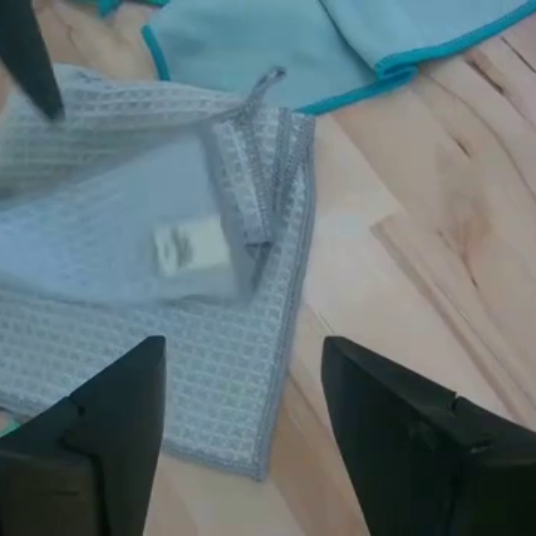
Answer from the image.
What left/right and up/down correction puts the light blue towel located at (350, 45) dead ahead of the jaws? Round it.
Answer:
3 inches to the right and 3 inches up should do it.
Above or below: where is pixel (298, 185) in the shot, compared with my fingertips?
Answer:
In the shot, pixel (298, 185) is above the fingertips.
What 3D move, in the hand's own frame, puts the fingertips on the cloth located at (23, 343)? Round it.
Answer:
Using the gripper's own axes, the move from the fingertips to the cloth located at (23, 343) is 4 inches to the left, 3 inches down and 5 inches forward.
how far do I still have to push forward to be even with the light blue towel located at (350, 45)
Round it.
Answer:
8 inches.
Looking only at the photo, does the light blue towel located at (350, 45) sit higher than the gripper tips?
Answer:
Yes.
